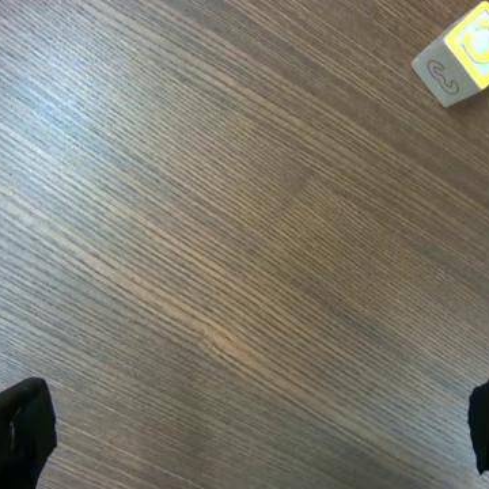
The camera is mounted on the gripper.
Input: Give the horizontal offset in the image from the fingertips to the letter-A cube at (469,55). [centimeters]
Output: Right 9.0 centimeters
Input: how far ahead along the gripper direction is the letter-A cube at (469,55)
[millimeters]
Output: 145 millimeters
